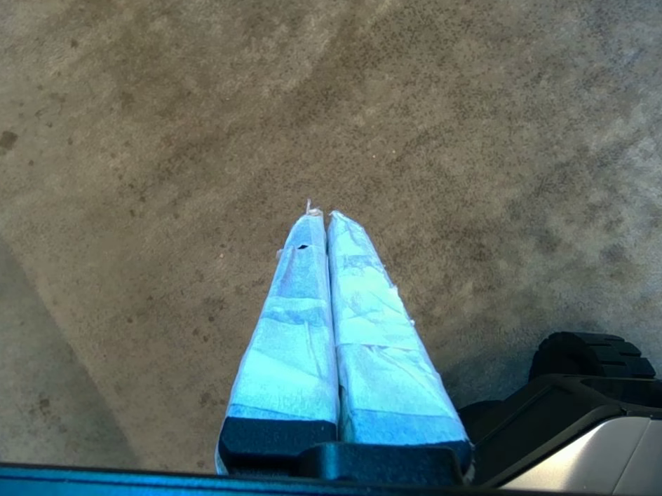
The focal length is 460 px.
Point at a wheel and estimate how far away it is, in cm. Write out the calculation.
Location: (597, 354)
Opposite edges: (533, 356), (640, 355)
Apparent span = √((640 - 533)² + (356 - 355)²) = 107 px
Physical span ≈ 11.3 cm
Distance = focal length · physical span / apparent span = 460 · 11.3 / 107 = 48.6 cm
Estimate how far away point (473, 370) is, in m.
0.563
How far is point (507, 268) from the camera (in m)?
0.550
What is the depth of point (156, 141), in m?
0.537
